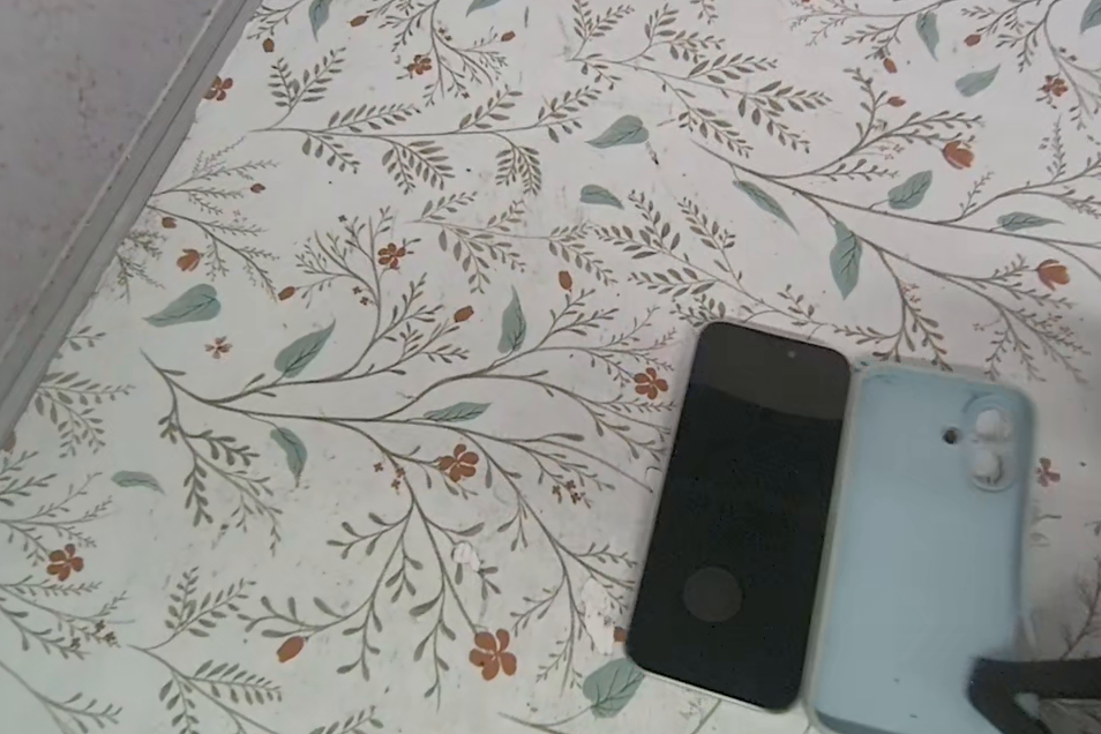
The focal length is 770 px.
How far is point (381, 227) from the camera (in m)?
0.376
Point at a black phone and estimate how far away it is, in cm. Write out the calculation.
Location: (739, 516)
Endpoints: (706, 690), (790, 339)
Size in the image = sqrt((790 - 706)**2 + (690 - 339)**2) = 361 px
True size ~ 14.5 cm
Distance from the camera = focal length * true size / size in the image = 770 * 14.5 / 361 = 30.9 cm
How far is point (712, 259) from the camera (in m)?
0.368
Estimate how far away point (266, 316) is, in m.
0.357
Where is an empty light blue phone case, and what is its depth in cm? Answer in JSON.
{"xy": [920, 563], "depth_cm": 31.2}
